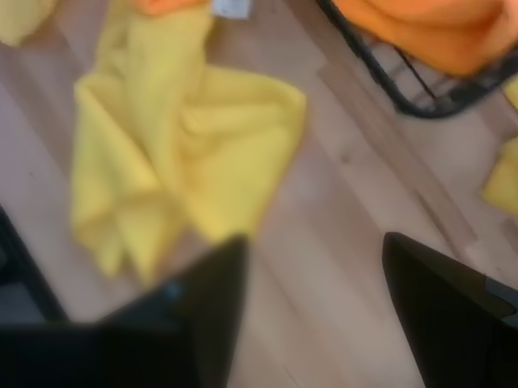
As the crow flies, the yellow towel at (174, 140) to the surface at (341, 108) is 132 mm.
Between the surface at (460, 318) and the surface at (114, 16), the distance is 342 mm.
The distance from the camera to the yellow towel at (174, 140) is 272 mm.
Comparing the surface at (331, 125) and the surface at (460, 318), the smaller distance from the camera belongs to the surface at (460, 318).
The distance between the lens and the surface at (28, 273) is 340 mm.
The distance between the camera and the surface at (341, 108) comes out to 276 mm.
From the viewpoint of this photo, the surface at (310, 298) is 283 mm away.
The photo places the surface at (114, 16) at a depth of 310 mm.
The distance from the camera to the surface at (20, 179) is 343 mm.
